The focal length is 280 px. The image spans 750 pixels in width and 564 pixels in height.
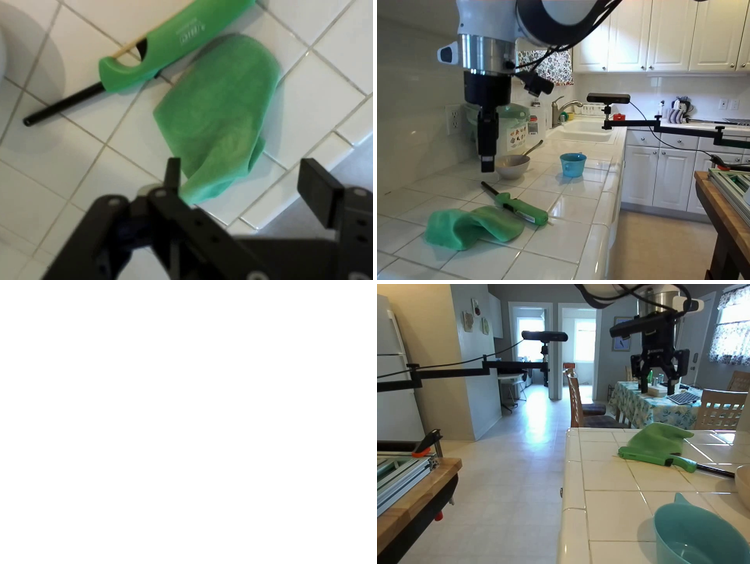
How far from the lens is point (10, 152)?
0.373 metres

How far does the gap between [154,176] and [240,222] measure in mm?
131

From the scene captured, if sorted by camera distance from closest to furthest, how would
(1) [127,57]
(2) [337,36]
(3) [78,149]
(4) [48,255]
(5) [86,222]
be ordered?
(5) [86,222] → (2) [337,36] → (1) [127,57] → (3) [78,149] → (4) [48,255]

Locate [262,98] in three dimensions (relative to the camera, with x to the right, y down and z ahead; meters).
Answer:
(0.076, -0.042, 0.283)

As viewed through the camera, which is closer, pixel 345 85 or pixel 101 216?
pixel 101 216

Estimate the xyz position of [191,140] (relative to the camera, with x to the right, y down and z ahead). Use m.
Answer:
(0.005, 0.001, 0.311)

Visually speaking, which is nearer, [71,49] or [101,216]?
[101,216]

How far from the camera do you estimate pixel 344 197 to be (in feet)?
0.390

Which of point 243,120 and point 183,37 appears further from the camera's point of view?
point 243,120

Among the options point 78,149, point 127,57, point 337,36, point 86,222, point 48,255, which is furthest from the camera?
point 48,255

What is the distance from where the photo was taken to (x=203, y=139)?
0.307 m

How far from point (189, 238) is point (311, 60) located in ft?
0.826

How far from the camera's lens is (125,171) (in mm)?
364

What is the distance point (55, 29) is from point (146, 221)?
264 mm

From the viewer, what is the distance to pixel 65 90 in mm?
327

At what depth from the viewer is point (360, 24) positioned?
0.260 metres

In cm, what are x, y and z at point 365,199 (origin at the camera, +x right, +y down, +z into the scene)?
(7.3, 2.4, 11.5)

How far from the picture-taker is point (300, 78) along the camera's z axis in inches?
11.33

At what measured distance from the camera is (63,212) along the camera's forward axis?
407 mm

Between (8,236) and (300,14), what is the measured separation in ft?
1.623

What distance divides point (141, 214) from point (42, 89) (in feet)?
0.905

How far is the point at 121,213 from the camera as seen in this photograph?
0.350ft

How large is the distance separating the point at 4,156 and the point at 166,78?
244mm
